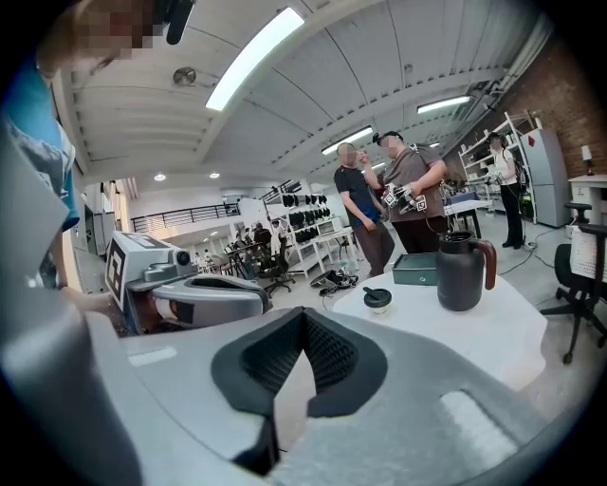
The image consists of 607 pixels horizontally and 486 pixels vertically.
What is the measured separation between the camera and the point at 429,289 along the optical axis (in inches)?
15.24

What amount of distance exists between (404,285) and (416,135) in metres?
5.308

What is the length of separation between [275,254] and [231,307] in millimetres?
2681

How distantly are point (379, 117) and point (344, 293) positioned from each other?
11.784 ft

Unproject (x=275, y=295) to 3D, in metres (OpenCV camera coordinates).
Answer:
(-0.525, 1.083, 2.552)

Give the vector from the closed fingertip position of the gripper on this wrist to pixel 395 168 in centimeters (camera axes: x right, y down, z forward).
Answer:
(75.0, -61.1, 86.6)

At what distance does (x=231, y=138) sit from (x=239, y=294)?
9.513 ft

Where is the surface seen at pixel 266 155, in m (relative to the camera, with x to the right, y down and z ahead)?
(-0.848, -1.916, 3.008)

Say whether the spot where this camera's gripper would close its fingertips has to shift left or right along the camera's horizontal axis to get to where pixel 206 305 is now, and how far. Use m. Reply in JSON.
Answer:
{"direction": "left", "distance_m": 0.074}

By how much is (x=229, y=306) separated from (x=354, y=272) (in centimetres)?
256.5

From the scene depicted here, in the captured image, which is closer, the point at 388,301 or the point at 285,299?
the point at 388,301

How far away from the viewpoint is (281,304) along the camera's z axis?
2.157 meters

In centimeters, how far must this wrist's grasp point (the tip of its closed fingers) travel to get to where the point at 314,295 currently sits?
219.7

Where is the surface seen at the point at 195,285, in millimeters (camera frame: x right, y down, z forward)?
(-125, 55, 139)

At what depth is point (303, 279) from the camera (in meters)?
2.937

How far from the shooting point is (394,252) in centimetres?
266.6

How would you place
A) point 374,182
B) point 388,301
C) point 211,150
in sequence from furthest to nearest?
1. point 211,150
2. point 374,182
3. point 388,301

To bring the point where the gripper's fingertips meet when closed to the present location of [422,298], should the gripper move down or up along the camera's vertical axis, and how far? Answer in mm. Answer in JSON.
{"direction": "down", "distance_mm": 146}

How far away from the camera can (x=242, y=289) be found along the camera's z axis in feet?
0.439

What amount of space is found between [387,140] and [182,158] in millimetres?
3118

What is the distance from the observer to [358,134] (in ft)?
7.879

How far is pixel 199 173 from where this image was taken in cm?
227.9

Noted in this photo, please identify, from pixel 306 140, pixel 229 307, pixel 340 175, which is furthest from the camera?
pixel 306 140

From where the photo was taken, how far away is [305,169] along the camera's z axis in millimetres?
4470

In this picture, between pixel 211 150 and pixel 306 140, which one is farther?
pixel 306 140

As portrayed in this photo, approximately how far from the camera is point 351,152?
1.282 m

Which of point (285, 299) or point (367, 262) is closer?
point (285, 299)
